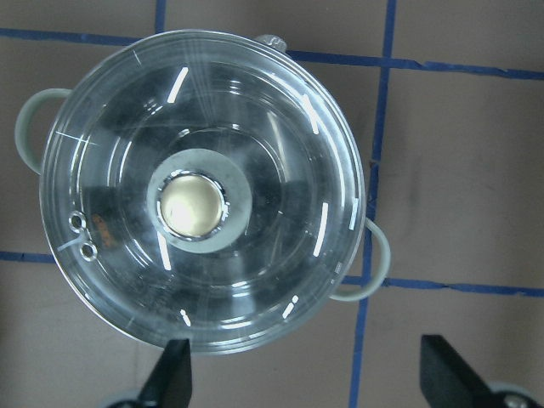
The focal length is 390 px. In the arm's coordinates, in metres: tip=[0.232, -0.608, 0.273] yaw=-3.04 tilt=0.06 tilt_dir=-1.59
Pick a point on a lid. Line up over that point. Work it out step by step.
Lid: pixel (202, 200)
Going straight down, the gripper lands at: (284, 247)
Offset right in the image ~ -0.053 m
Offset up in the image ~ 0.059 m
Image right, in the arm's axes = (cos(yaw), sin(yaw)) = (cos(-3.04), sin(-3.04)) = (-0.995, -0.101)
Image up, in the arm's axes = (-sin(yaw), cos(yaw)) = (0.101, -0.995)
Move = offset right * image right + offset up * image up = -0.053 * (-0.995, -0.101) + 0.059 * (0.101, -0.995) = (0.059, -0.053) m
Target = tip + move = (0.232, -0.608) + (0.059, -0.053) = (0.291, -0.661) m
Length of the move = sqrt(0.059**2 + (-0.053)**2) = 0.079 m
Lined up to begin with (within 0.02 m)? 0.079 >= 0.02, so no
